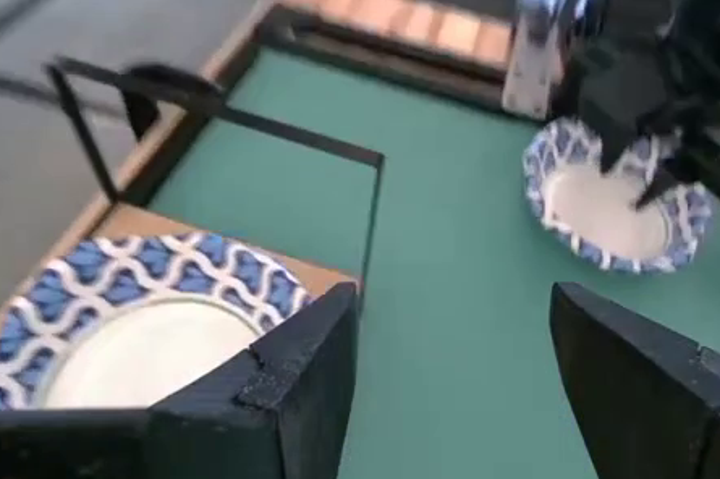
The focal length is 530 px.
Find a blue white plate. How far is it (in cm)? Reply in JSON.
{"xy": [638, 241], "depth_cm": 51.6}
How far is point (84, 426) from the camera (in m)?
0.04
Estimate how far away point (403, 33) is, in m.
0.68
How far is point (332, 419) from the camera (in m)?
0.08
